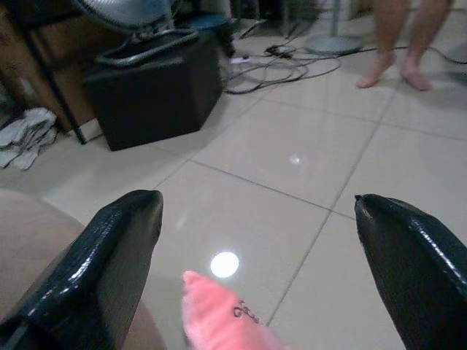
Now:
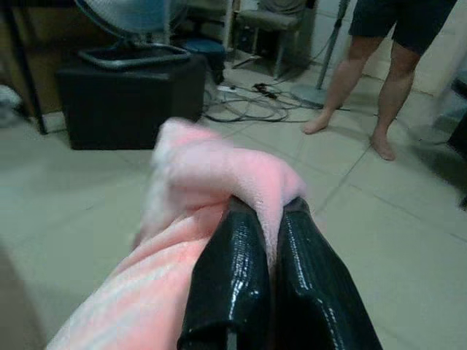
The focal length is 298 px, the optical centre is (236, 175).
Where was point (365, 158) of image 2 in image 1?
[398, 94]
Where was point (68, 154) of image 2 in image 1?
[110, 156]
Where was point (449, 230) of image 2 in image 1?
out of view
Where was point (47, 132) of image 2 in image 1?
[86, 141]
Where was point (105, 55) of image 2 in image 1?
[120, 54]
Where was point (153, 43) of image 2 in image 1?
[160, 31]
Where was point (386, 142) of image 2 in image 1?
[420, 73]
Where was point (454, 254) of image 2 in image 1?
out of view
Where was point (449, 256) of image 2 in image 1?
out of view
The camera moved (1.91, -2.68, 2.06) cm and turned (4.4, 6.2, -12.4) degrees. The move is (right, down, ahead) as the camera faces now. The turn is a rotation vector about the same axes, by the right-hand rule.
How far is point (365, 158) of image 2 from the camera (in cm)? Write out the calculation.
Match in image 1: (398, 94)
Lens distortion: small
With the camera's turn undone = (398, 94) rotated by (-4.4, -6.2, 12.4) degrees = (367, 152)
Disparity in y = 152 − 158 = -6 px, too small to triangulate
Estimated depth ≈ 132.4 cm
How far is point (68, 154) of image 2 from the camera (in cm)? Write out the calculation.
Match in image 1: (110, 156)
Lens distortion: small
With the camera's turn undone = (110, 156) rotated by (-4.4, -6.2, 12.4) degrees = (76, 147)
Disparity in x = 76 − 68 = 8 px, too small to triangulate
Estimated depth ≈ 102.9 cm
